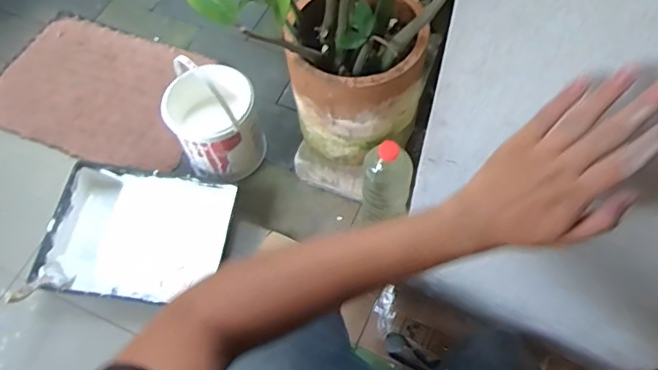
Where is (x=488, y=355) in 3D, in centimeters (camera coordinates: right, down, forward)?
(24.7, 26.4, 77.8)

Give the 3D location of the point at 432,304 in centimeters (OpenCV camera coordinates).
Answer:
(20.3, 23.5, 99.0)

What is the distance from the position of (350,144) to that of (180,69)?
40.9 centimetres

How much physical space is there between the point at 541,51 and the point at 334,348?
0.475 m

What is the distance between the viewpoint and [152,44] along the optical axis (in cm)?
140.2

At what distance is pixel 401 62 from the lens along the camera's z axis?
2.687 feet

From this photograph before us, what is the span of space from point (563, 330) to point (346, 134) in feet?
1.621

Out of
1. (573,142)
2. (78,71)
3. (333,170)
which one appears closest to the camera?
(573,142)

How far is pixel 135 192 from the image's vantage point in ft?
3.726

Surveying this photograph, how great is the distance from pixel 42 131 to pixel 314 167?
2.371 ft

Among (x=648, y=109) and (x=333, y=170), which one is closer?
(x=648, y=109)

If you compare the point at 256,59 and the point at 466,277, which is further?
the point at 256,59

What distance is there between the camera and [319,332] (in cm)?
70.6

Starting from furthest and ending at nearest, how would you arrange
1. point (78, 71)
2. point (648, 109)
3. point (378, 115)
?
point (78, 71)
point (378, 115)
point (648, 109)

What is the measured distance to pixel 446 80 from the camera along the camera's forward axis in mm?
453

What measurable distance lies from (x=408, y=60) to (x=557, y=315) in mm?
473

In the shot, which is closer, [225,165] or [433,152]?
[433,152]

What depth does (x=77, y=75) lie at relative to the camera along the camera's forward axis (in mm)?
1317

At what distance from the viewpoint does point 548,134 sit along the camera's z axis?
375 millimetres

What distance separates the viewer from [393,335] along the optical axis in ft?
3.122

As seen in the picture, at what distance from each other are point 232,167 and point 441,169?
0.641 metres

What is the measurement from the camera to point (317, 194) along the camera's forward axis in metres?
1.151

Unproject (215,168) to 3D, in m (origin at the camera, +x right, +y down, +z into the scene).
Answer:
(-0.250, -0.036, 1.103)
